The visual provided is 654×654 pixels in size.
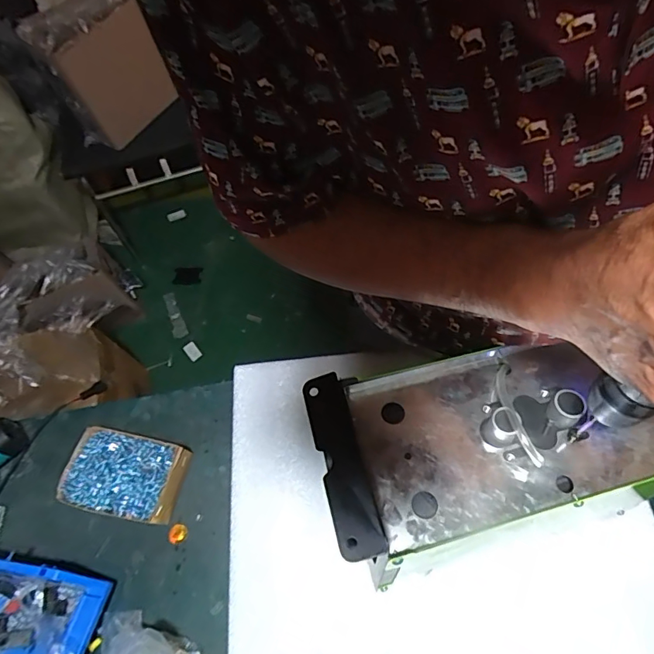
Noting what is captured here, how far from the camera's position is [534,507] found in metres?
0.334

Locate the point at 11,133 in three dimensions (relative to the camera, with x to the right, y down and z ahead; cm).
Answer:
(-84.1, -52.1, 126.7)

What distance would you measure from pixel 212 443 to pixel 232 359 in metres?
0.843

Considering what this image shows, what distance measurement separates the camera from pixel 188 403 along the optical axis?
0.684 meters

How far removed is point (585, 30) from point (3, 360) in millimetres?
1349

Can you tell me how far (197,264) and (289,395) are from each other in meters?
1.129

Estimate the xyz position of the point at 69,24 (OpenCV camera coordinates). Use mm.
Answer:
(-601, -711, 1098)

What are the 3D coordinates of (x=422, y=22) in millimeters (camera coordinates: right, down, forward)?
(38, -121, 176)

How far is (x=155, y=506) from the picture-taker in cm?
57.1

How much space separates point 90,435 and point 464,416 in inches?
19.35

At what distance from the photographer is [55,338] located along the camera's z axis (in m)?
1.145

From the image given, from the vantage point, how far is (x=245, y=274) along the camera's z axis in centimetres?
160.6

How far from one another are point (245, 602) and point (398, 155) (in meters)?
0.536

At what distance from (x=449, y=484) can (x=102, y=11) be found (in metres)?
1.316

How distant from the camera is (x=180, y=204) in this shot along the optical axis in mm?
1811

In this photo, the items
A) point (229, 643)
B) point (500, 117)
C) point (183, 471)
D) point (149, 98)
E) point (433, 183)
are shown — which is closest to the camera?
point (500, 117)

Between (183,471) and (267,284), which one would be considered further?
(267,284)

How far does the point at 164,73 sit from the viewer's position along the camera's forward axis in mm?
1326

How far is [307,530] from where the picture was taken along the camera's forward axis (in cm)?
57.8

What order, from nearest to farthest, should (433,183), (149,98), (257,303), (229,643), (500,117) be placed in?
(500,117) → (433,183) → (229,643) → (149,98) → (257,303)

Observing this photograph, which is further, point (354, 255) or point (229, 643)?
point (229, 643)

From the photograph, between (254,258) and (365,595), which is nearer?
(365,595)

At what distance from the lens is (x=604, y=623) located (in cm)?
49.9
